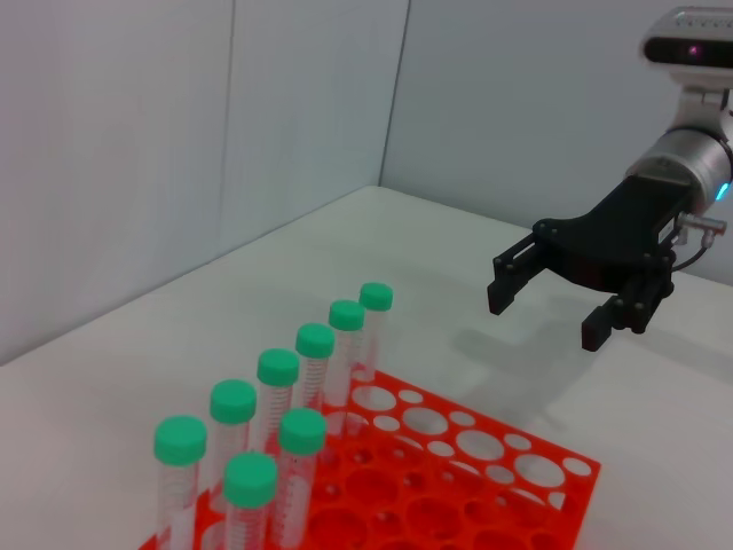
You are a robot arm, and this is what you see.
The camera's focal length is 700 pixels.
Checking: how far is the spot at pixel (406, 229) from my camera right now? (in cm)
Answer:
85.5
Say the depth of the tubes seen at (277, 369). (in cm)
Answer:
33.5
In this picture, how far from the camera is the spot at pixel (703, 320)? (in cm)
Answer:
74.7
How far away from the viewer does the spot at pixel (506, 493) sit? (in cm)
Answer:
38.5
